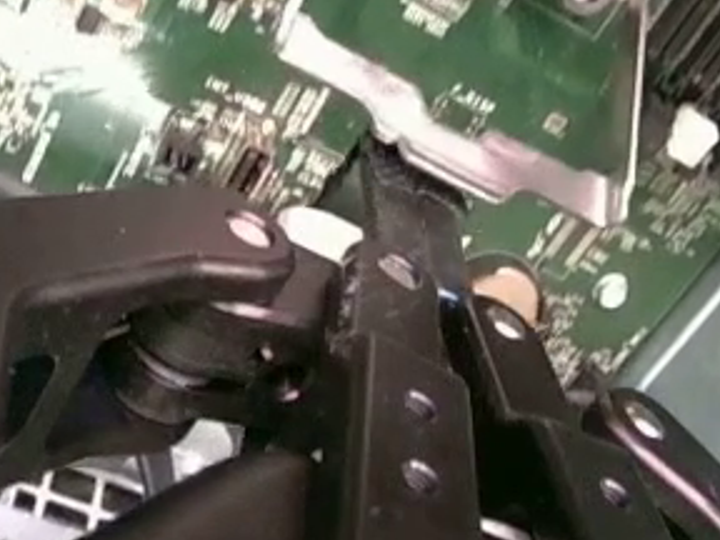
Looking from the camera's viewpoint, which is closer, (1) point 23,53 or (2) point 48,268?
(2) point 48,268

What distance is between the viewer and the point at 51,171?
201mm

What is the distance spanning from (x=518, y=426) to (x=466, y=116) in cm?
11.0

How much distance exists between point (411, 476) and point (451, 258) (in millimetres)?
62

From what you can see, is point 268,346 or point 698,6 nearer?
point 268,346

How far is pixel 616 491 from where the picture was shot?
0.322 feet

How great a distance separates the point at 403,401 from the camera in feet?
0.301

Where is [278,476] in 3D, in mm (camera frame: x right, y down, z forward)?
(-7, 17, 83)

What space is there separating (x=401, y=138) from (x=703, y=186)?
0.081 metres

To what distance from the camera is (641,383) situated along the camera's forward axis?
23.3 cm

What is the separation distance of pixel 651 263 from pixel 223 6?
0.110 metres

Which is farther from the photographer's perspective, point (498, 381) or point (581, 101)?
point (581, 101)

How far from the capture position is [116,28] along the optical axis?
0.188 meters

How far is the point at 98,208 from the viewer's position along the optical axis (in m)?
0.102

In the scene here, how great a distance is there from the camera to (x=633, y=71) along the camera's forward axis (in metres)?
0.200

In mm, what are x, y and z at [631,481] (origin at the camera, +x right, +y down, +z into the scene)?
(27, 21, 101)

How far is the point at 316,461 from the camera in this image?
0.285 ft

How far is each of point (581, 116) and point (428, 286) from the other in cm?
9.5

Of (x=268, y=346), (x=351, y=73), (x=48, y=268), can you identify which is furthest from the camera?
(x=351, y=73)

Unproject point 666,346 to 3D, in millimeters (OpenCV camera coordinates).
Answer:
(70, 17, 230)

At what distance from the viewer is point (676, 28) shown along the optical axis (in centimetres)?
19.5

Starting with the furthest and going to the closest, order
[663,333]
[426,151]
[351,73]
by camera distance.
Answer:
[663,333]
[351,73]
[426,151]

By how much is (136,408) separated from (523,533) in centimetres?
4.4
